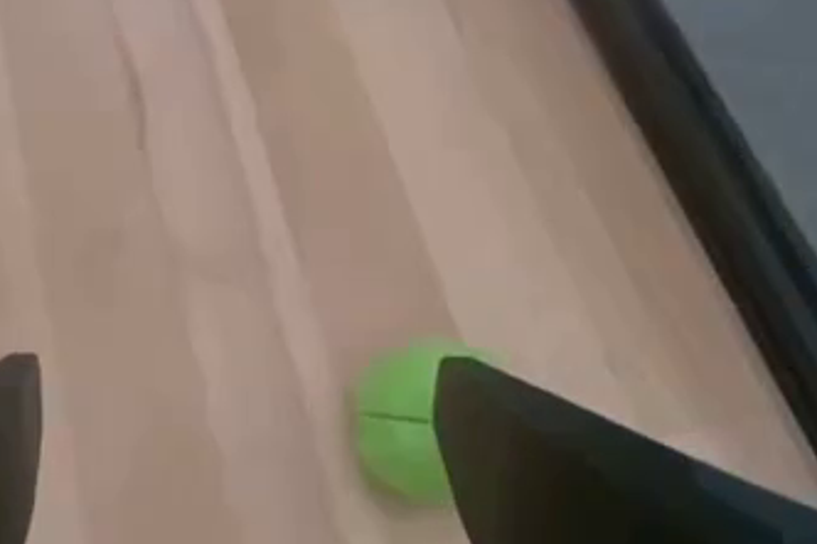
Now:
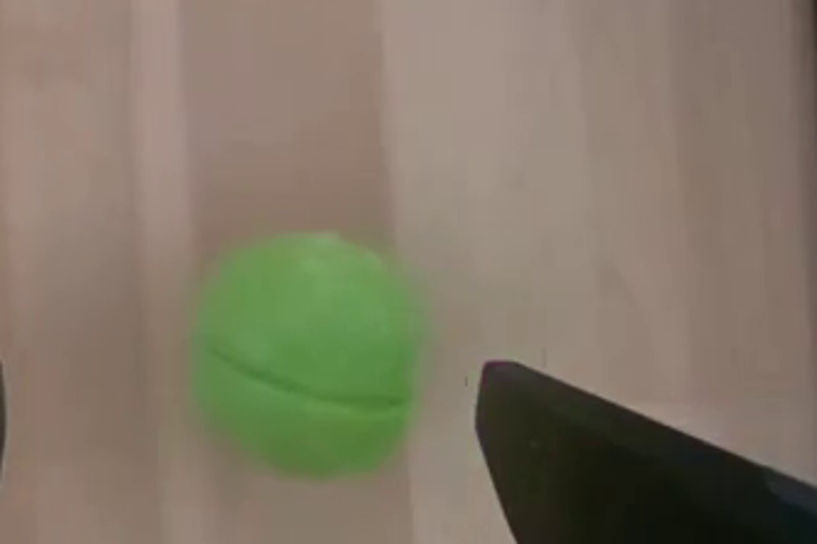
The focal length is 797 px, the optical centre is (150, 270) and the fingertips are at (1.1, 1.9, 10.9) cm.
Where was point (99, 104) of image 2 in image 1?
[251, 294]
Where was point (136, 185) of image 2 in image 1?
[285, 340]
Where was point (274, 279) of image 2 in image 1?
[405, 360]
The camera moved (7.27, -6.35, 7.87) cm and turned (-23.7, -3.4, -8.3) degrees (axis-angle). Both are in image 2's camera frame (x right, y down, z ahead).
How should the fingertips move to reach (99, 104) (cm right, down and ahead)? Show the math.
Match in image 1: (251, 294)
Lens distortion: small
Without the rotation = (251, 294) rotated by (23.7, 3.4, 8.3) degrees = (330, -32)
Disparity in x = 330 - 99 = 231 px
Pixels from centre = 330 - 150 = 180 px
Depth = (focal length * move right - pixels from centre * move ahead) / disparity = (797 * 7.27 - 180 * 7.87) / 231 = (5794.19 - 1416.6) / 231 = 4377.59 / 231 = 19.0 cm
Right of the camera = (x - centre x) * depth / focal length = (99 - 150) * 19.0 / 797 = -1.2 cm
Down from the camera = (y - centre y) * depth / focal length = (104 - 270) * 19.0 / 797 = -4.0 cm
From the fingertips = (right, down, depth) - fingertips = (-1.2, -4.0, 19.0) - (1.1, 1.9, 10.9) = (-2.3, -5.9, 8.1) cm
Between the fingers? no
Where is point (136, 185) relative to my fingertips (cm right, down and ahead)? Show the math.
Match in image 1: (285, 340)
Lens distortion: small
Without the rotation = (285, 340) rotated by (23.7, 3.4, 8.3) degrees = (355, 25)
Disparity in x = 355 - 136 = 219 px
Pixels from centre = 355 - 150 = 205 px
Depth = (focal length * move right - pixels from centre * move ahead) / disparity = (797 * 7.27 - 205 * 7.87) / 219 = (5794.19 - 1613.35) / 219 = 4180.84 / 219 = 19.1 cm
Right of the camera = (x - centre x) * depth / focal length = (136 - 150) * 19.1 / 797 = -0.3 cm
Down from the camera = (y - centre y) * depth / focal length = (185 - 270) * 19.1 / 797 = -2.0 cm
From the fingertips = (right, down, depth) - fingertips = (-0.3, -2.0, 19.1) - (1.1, 1.9, 10.9) = (-1.4, -3.9, 8.2) cm
Between the fingers? no
